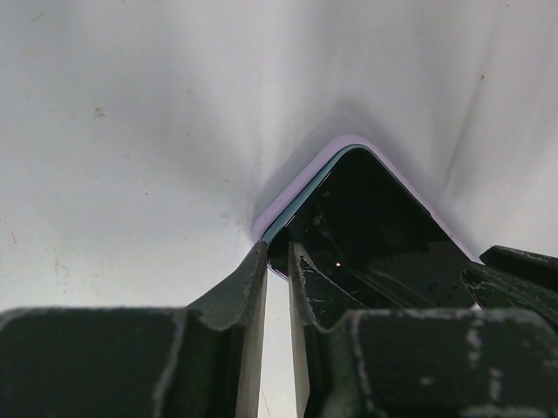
Prompt: From where this photo was taken, how far away is the point at (277, 195)?
Response: 6.5 inches

Prompt: From where this photo was taken, how far away is the point at (522, 256)?
Response: 6.4 inches

Prompt: From where this photo was taken, how far away is the point at (173, 222)?
Response: 6.2 inches

Prompt: From where this photo was taken, how far away is the point at (376, 239)?
Response: 6.8 inches

Prompt: From where this photo was taken, how far away is the point at (378, 157)?
Response: 6.8 inches

Prompt: From where this photo was taken, how far away is the point at (417, 295)?
Response: 7.8 inches

Prompt: From this vantage point, how far off is the point at (449, 245)?
Response: 7.5 inches

Prompt: Measure how far the point at (277, 195) and the point at (449, 245) are from each other.
Response: 4.0 inches

